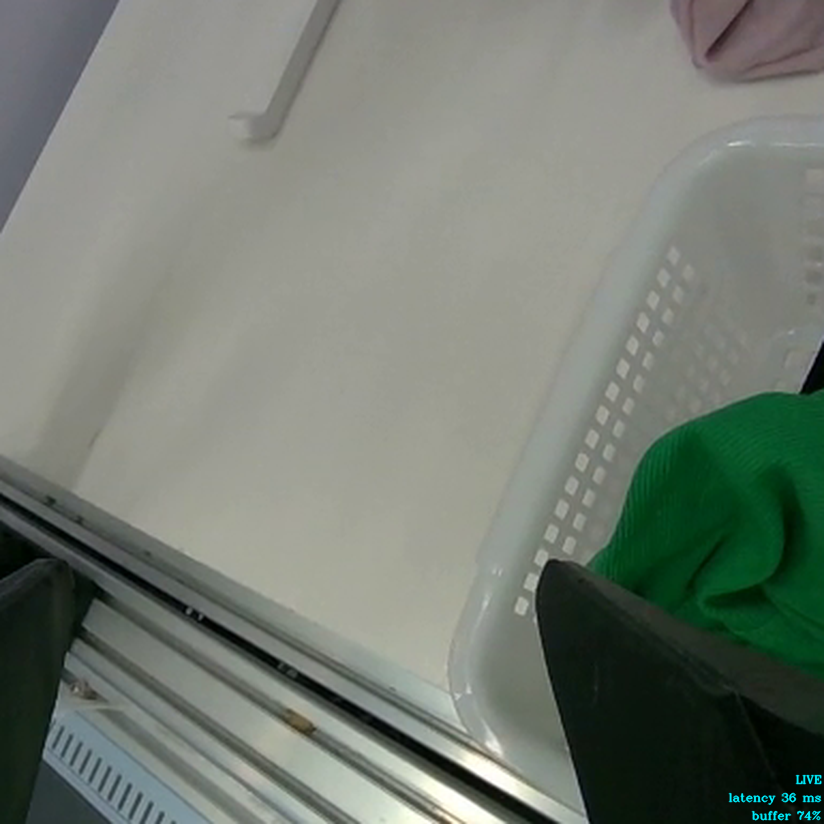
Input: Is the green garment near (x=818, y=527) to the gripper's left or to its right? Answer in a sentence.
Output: In the photo, the green garment near (x=818, y=527) is found to the right of the gripper.
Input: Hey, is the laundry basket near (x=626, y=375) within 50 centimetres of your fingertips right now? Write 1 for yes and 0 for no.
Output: 1
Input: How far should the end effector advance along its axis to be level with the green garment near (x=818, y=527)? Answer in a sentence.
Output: For the fingertips to be even with the green garment near (x=818, y=527), the arm must advance 5.1 centimetres.
